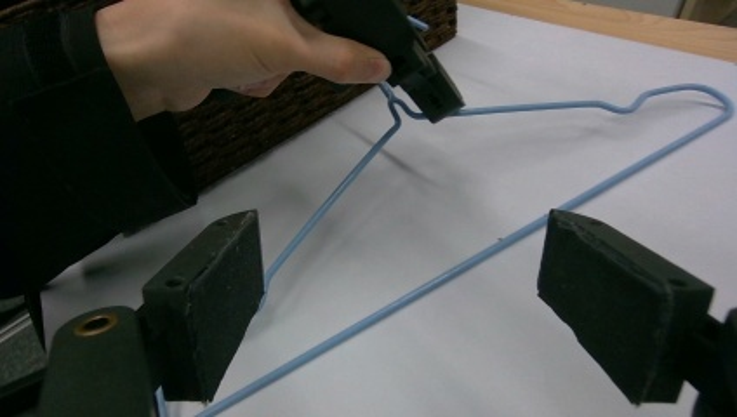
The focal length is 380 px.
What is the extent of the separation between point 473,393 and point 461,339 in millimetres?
26

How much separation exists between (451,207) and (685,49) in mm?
280

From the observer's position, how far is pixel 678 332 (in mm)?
66

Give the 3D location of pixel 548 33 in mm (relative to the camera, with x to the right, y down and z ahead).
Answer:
(175, -169, 364)

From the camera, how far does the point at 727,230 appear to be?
0.198 meters

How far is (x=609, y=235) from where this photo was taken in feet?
0.270

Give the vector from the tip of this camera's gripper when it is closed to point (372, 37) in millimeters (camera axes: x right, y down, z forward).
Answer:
(-7, -85, 61)

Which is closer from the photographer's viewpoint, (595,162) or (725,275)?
(725,275)

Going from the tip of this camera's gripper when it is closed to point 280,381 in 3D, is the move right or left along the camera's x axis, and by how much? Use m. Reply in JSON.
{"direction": "left", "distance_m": 0.053}

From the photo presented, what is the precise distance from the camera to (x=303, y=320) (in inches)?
8.39

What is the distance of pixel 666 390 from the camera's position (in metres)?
0.070

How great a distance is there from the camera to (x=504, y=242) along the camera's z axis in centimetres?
22.1

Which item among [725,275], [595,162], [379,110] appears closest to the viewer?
[725,275]

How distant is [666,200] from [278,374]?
0.238 metres

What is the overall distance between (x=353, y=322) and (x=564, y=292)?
0.135m

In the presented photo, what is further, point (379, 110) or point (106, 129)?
point (379, 110)

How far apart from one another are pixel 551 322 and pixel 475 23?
0.342m

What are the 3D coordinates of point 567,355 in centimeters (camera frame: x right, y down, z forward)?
(9.2, 6.8, 17.4)

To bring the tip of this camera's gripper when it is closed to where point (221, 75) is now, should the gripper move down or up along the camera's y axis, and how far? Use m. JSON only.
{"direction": "up", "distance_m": 0.069}

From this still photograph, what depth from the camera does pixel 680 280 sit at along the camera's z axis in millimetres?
66

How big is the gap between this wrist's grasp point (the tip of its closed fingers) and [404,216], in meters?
0.138

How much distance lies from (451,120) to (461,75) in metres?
0.067

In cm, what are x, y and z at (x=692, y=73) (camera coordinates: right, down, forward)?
(24.5, -10.2, 28.4)

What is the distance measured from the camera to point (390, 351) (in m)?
0.192

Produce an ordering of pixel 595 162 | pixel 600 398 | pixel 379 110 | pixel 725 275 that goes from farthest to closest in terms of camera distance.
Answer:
1. pixel 379 110
2. pixel 595 162
3. pixel 725 275
4. pixel 600 398

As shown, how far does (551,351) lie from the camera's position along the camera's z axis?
176 mm

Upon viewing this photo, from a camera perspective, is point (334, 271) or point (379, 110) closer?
point (334, 271)
